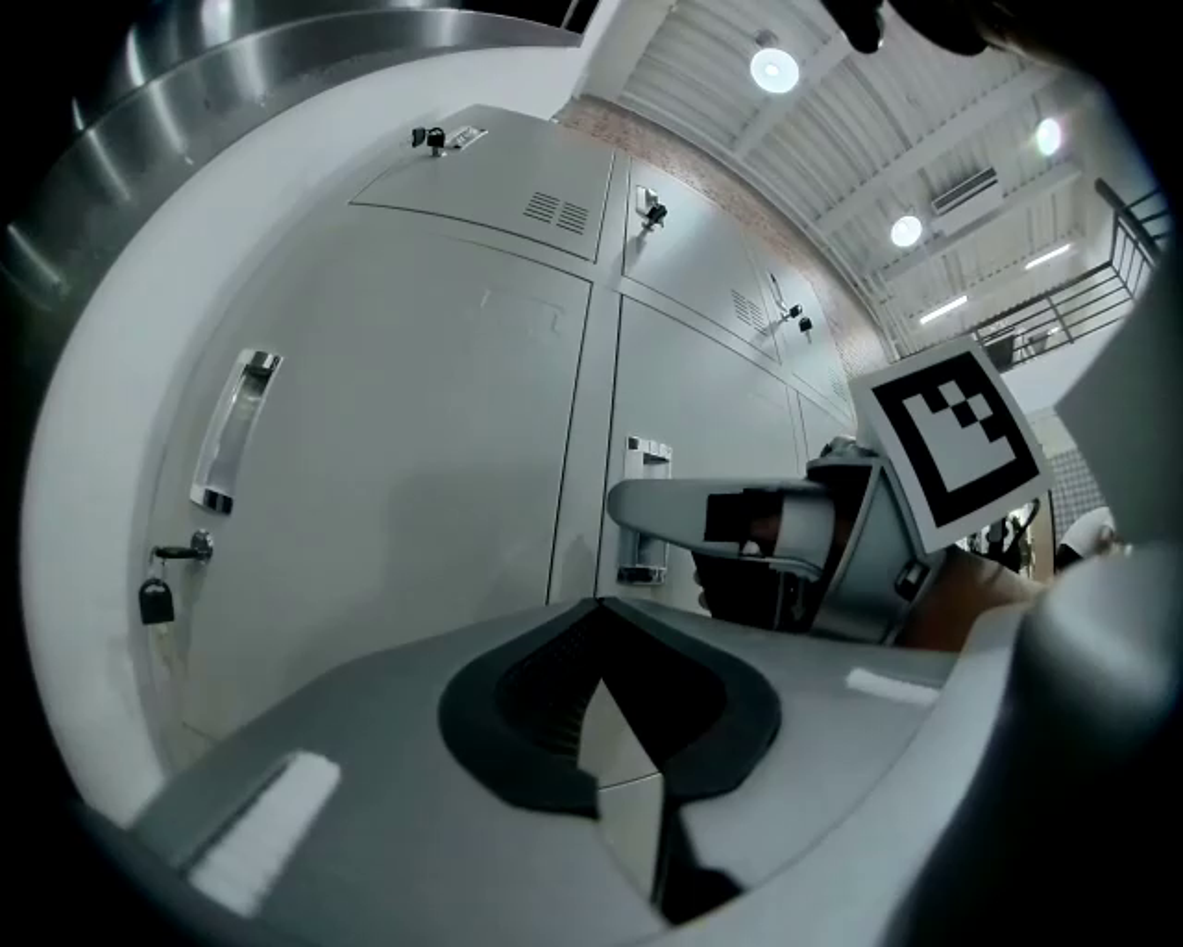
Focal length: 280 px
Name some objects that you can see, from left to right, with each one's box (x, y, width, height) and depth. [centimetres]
- grey metal locker: [597, 298, 203, 312]; 25.4 cm
- grey metal locker: [625, 159, 155, 202]; 32.2 cm
- grey metal locker: [752, 248, 100, 166]; 40.7 cm
- grey metal locker: [795, 392, 61, 70]; 35.3 cm

